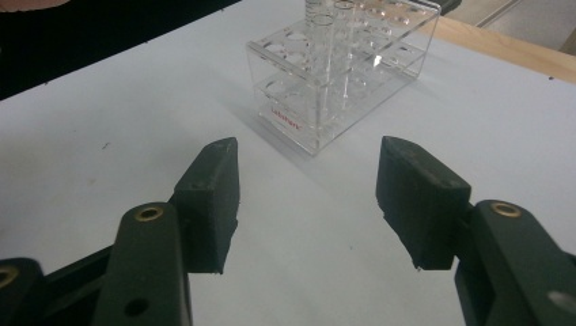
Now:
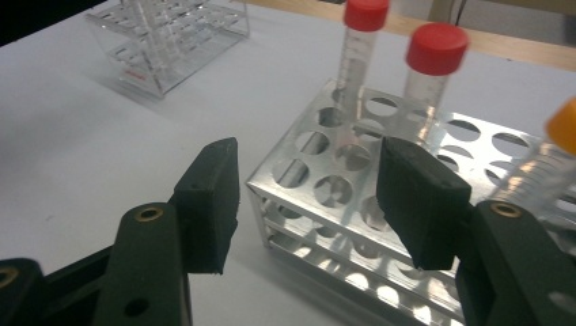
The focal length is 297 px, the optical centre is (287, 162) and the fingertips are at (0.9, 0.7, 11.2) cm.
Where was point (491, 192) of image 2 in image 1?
out of view
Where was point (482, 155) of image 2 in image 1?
out of view
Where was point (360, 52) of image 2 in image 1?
out of view
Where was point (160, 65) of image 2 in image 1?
[326, 118]
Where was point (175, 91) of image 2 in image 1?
[331, 147]
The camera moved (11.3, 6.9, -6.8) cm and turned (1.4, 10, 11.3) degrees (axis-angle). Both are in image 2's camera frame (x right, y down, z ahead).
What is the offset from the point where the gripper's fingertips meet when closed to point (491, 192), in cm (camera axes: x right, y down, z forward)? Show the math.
Match in image 1: out of view, so can't triangulate
Estimated depth ~ 11.3 cm
Right of the camera ~ 7.9 cm
Down from the camera ~ 1.2 cm
From the fingertips = (right, down, depth) - fingertips = (7.9, 1.2, 11.3) - (0.9, 0.7, 11.2) = (7.0, 0.5, 0.1) cm
Is that point where the fingertips would close? no
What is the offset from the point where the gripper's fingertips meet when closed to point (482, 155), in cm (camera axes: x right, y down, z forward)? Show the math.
Match in image 1: out of view, so can't triangulate
Estimated depth ~ 15.0 cm
Right of the camera ~ 10.0 cm
Down from the camera ~ -0.4 cm
From the fingertips = (right, down, depth) - fingertips = (10.0, -0.4, 15.0) - (0.9, 0.7, 11.2) = (9.1, -1.1, 3.8) cm
Is that point where the fingertips would close? no
